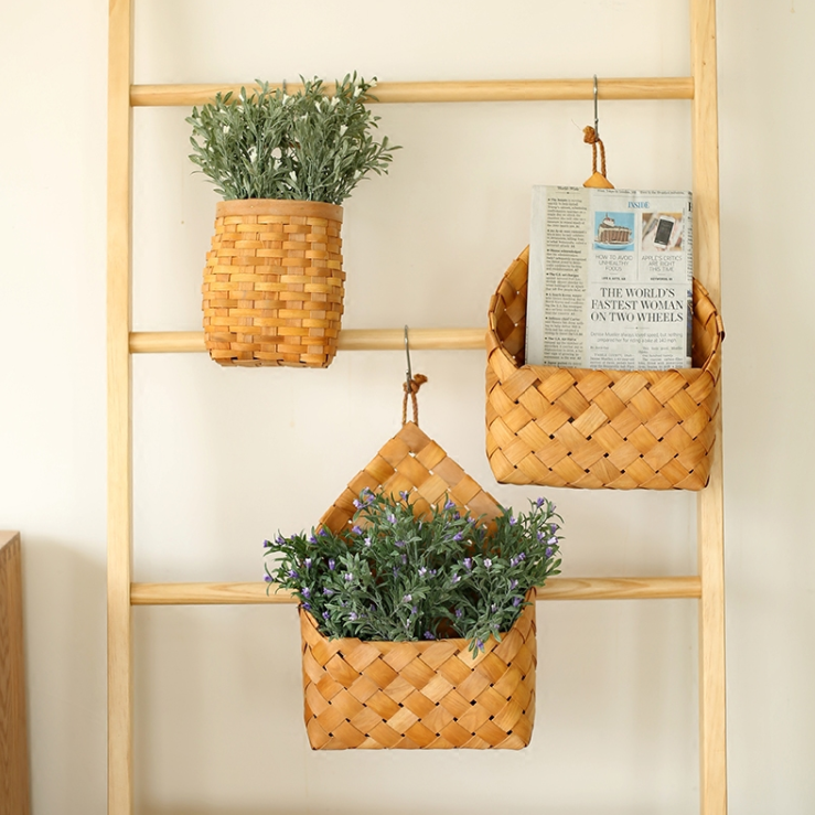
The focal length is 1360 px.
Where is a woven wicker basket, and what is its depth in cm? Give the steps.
Location: (417, 669)
Endpoints: (410, 422), (421, 747)
Span in the image = sqrt((421 - 410)**2 + (747 - 422)**2) = 325 px
Actual span ~ 32.0 cm
Depth = focal length * actual span / span in the image = 1360 * 32.0 / 325 = 133.9 cm
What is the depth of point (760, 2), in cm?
150.0
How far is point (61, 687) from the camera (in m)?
1.532
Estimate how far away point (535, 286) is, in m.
1.398
